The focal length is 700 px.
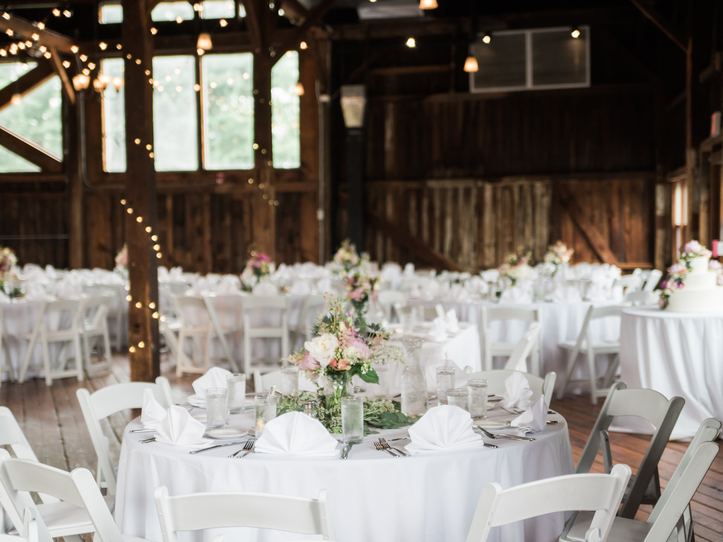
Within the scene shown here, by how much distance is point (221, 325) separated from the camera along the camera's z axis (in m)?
7.74

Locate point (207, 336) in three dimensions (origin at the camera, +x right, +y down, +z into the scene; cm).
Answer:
(-163, 70, 745)

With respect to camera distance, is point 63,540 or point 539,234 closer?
point 63,540

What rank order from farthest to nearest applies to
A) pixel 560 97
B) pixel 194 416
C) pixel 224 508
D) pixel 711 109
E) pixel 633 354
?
pixel 560 97 → pixel 711 109 → pixel 633 354 → pixel 194 416 → pixel 224 508

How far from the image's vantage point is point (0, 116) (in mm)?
14095

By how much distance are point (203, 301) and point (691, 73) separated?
7.44 metres

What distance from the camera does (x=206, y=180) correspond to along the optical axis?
45.4ft

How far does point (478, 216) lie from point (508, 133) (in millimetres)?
1616

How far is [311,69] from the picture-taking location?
1342cm

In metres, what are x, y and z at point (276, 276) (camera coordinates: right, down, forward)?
(-1.18, 0.07, 9.77)

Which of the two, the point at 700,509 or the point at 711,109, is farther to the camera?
the point at 711,109

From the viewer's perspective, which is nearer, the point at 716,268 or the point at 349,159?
the point at 716,268

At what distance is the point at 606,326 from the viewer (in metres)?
7.08

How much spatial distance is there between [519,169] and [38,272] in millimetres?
8512

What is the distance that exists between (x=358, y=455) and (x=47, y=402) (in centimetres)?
495

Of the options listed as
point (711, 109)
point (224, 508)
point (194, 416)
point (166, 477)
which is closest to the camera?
point (224, 508)

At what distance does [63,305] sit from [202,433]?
5.25 m

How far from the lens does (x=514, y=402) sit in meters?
2.99

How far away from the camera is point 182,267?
46.6ft

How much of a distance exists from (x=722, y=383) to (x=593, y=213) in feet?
26.2

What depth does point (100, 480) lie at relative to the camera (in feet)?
11.7

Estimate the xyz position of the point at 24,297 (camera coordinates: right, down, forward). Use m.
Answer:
(-3.72, 0.29, 7.69)

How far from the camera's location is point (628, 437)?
5.17 meters
